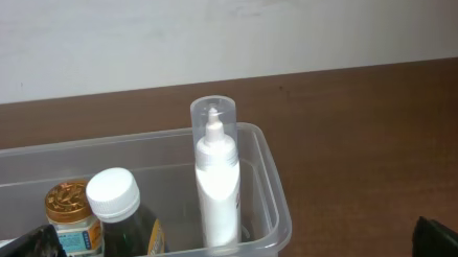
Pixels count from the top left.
Does the dark bottle appear on the left or right relative to the tool tip?
Answer:
Left
If we only count the gripper's forward direction, how far is the container @ (24,170) from the fingertips? In inches, please. No need to be exact.
Answer:
7 inches
Looking at the image, how far left or right of the fingertips is the container @ (24,170)? In inches, please. No need to be exact.
Answer:
Left: 7 inches
Depth estimate for the dark bottle, please. In inches, please. No need to be exact.
Answer:
9 inches
